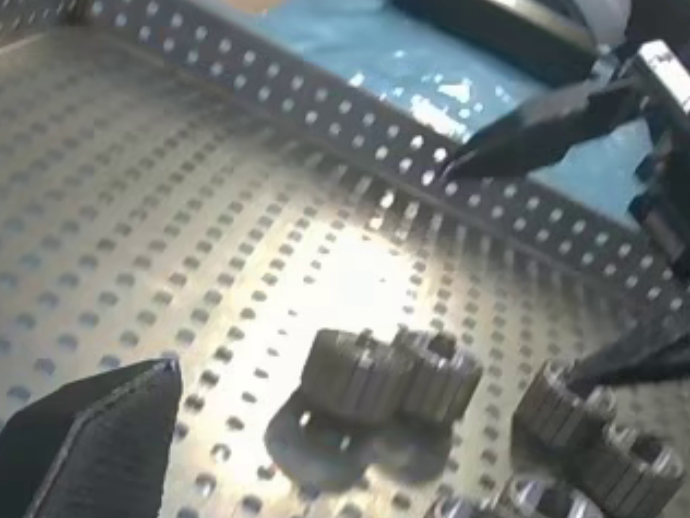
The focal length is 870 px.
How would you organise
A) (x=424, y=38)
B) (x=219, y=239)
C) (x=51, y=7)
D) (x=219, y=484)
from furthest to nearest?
(x=424, y=38), (x=51, y=7), (x=219, y=239), (x=219, y=484)

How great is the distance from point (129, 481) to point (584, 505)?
8.92 inches

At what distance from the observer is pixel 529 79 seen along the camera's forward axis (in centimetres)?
82.5

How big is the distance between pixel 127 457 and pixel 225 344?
244mm

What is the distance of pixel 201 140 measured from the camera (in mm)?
455

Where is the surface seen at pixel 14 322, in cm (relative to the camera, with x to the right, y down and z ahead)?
(-11.1, 2.2, 29.1)

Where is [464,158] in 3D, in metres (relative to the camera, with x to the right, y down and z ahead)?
(0.050, -0.041, 0.360)

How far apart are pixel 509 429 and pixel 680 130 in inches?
5.19

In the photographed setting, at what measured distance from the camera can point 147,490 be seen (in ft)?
0.30

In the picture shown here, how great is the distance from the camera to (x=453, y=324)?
0.41 metres

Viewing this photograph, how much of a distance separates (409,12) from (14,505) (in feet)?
2.77

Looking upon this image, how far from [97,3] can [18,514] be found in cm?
45.5

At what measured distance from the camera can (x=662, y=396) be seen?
0.42 meters

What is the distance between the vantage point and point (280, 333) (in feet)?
1.14

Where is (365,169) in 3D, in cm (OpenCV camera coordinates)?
(1.2, -4.9, 48.8)

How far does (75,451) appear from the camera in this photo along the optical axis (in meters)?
0.07

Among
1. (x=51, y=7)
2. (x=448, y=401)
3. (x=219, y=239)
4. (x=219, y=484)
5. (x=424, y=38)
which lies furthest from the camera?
(x=424, y=38)

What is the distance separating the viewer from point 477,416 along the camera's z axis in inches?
13.44

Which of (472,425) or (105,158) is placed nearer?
(472,425)

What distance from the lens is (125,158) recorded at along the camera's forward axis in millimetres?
413

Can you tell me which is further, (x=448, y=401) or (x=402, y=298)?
(x=402, y=298)

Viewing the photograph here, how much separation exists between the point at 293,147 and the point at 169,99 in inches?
2.85
